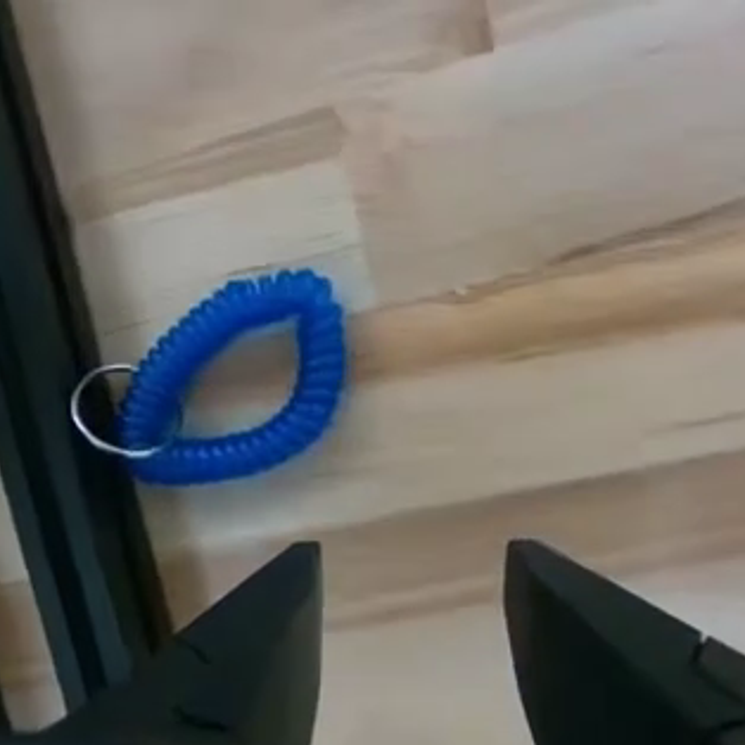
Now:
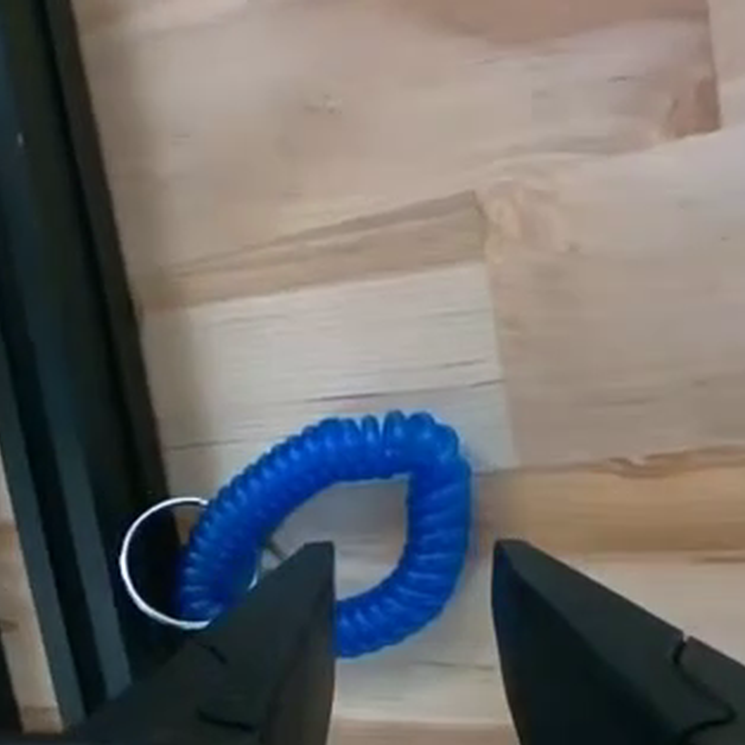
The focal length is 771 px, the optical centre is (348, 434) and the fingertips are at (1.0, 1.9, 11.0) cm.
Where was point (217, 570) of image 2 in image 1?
[149, 416]
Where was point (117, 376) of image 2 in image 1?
[58, 276]
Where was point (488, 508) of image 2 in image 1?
[358, 342]
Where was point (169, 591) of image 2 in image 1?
[114, 436]
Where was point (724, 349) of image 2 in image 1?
[511, 204]
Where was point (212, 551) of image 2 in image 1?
[145, 398]
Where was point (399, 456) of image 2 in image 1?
[289, 302]
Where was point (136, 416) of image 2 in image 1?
[75, 309]
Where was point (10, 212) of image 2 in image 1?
out of view
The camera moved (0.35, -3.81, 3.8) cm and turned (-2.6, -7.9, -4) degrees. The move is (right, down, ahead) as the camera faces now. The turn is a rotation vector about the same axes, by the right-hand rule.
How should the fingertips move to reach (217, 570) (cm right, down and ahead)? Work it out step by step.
In image 1: (149, 416)
Lens distortion: small
With the camera's turn undone = (149, 416) rotated by (2.6, 7.9, 4) degrees = (262, 372)
Disparity in y = 372 - 570 = -198 px
Pixels from centre = 372 - 434 = -62 px
Depth = (focal length * move down - pixels from centre * move ahead) / disparity = (771 * (-3.81) - (-62) * 3.8) / (-198) = (-2937.51 - (-235.6)) / (-198) = -2701.91 / (-198) = 13.6 cm
Right of the camera = (x - centre x) * depth / focal length = (217 - 348) * 13.6 / 771 = -2.3 cm
Down from the camera = (y - centre y) * depth / focal length = (570 - 434) * 13.6 / 771 = 2.4 cm
Offset = (right, down, depth) - fingertips = (-2.3, 2.4, 13.6) - (1.0, 1.9, 11.0) = (-3.3, 0.5, 2.6) cm
Between the fingers? no
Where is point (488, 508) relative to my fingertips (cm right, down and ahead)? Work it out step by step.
In image 1: (358, 342)
Lens distortion: small
With the camera's turn undone = (358, 342) rotated by (2.6, 7.9, 4) degrees = (473, 310)
Disparity in y = 310 - 508 = -198 px
Pixels from centre = 310 - 434 = -124 px
Depth = (focal length * move down - pixels from centre * move ahead) / disparity = (771 * (-3.81) - (-124) * 3.8) / (-198) = (-2937.51 - (-471.2)) / (-198) = -2466.31 / (-198) = 12.5 cm
Right of the camera = (x - centre x) * depth / focal length = (488 - 348) * 12.5 / 771 = 2.3 cm
Down from the camera = (y - centre y) * depth / focal length = (508 - 434) * 12.5 / 771 = 1.2 cm
Offset = (right, down, depth) - fingertips = (2.3, 1.2, 12.5) - (1.0, 1.9, 11.0) = (1.3, -0.7, 1.5) cm
Between the fingers? no
